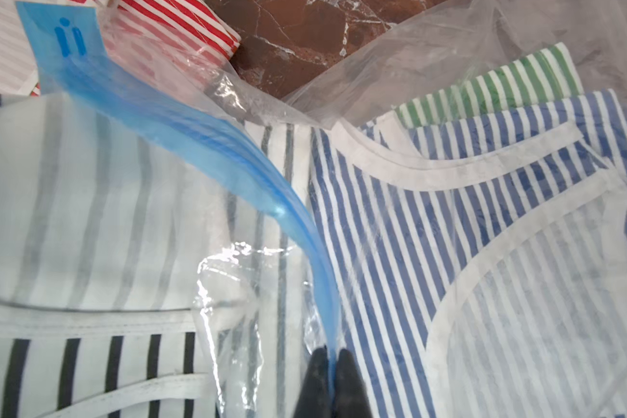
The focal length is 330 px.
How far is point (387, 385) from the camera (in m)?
0.20
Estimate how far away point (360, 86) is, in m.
0.26
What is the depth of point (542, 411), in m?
0.19
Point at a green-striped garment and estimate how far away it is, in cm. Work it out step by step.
Location: (540, 77)
Endpoints: (403, 126), (574, 67)
Apparent size = √((574 − 403)² + (126 − 67)²) = 181 px
Physical size ≈ 12.1 cm
Distance from the camera = focal length × physical size / apparent size = 330 × 12.1 / 181 = 22.1 cm
